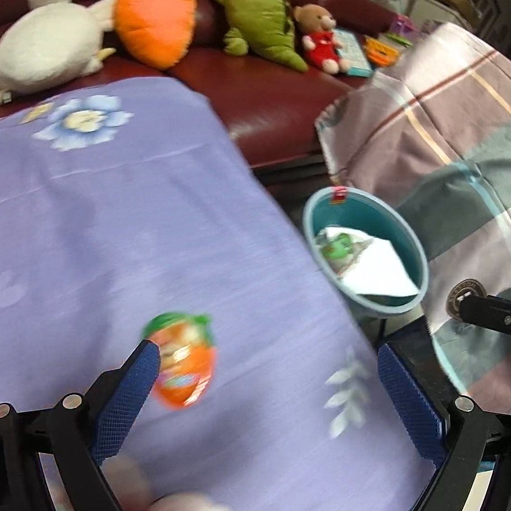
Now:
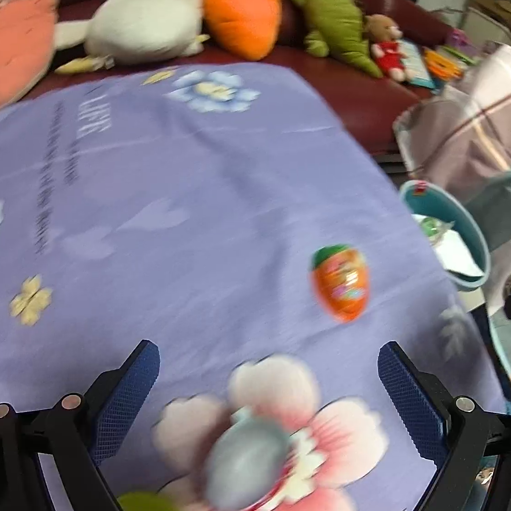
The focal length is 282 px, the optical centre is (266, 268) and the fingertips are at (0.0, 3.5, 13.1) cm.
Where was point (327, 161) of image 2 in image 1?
[187, 192]
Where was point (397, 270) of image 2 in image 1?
[261, 332]
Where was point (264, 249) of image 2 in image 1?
[86, 328]
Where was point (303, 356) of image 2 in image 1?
[127, 448]
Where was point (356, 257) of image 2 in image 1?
[183, 333]
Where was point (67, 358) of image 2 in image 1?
out of view
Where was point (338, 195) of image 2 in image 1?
[192, 238]
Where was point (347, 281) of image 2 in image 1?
[172, 366]
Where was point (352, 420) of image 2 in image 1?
out of view
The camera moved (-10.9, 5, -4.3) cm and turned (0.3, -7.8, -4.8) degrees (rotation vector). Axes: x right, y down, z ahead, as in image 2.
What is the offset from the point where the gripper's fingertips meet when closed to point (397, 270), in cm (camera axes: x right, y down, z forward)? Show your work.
In image 1: (261, 332)
Lens distortion: too large to triangulate
Depth by eye ≈ 26.3 cm
Right of the camera ≈ 13.2 cm
Down from the camera ≈ 0.2 cm
Offset = (right, down, depth) - fingertips = (13.2, 0.2, 26.3) - (0.0, 3.5, 13.1) = (13.2, -3.3, 13.2) cm
Is that point where the fingertips would close? no
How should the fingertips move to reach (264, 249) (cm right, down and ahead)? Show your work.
In image 1: (86, 328)
Lens distortion: too large to triangulate
Depth by eye ≈ 23.6 cm
Right of the camera = (x - centre x) × depth / focal length = (264 - 266) × 23.6 / 282 = -0.2 cm
Down from the camera = (y - centre y) × depth / focal length = (249 - 268) × 23.6 / 282 = -1.6 cm
Offset = (right, down, depth) - fingertips = (-0.2, -1.6, 23.6) - (0.0, 3.5, 13.1) = (-0.2, -5.1, 10.5) cm
Is that point where the fingertips would close? no
